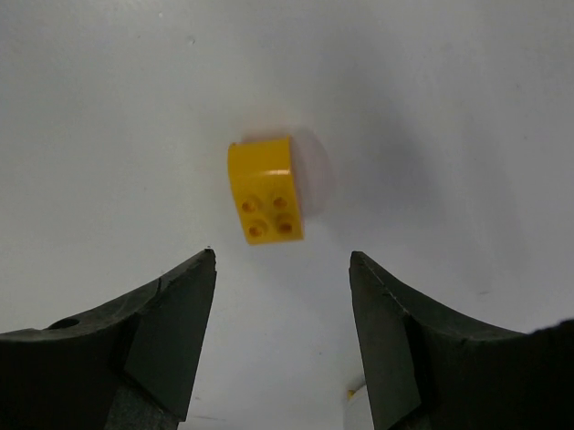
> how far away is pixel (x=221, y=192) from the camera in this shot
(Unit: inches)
Close to 8.6 inches.
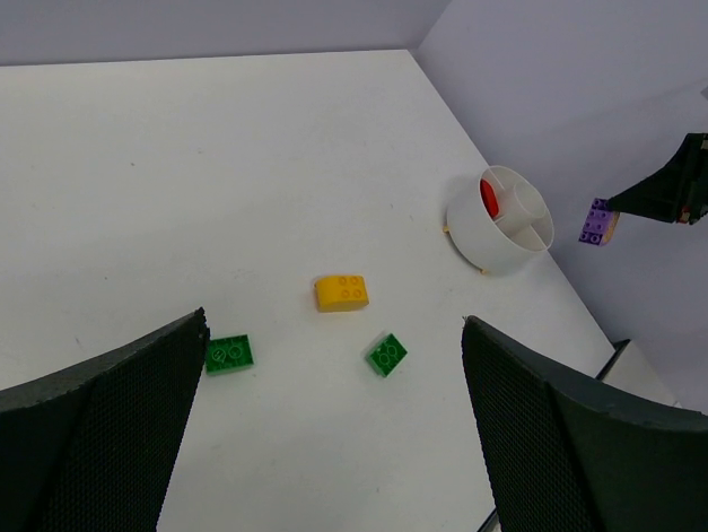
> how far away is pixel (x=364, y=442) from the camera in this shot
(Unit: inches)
Close to 18.8 inches.
